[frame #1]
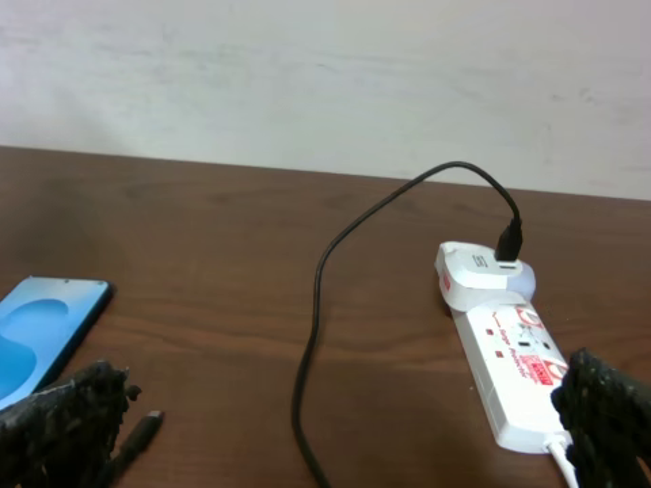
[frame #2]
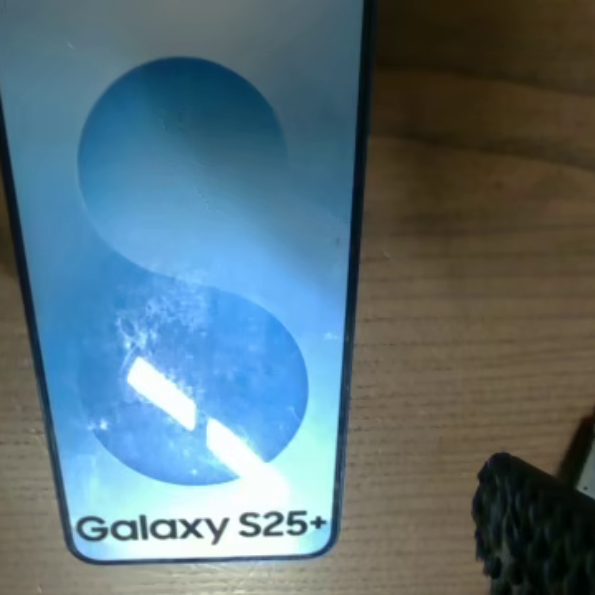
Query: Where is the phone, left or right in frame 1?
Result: left
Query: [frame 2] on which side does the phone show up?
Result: left
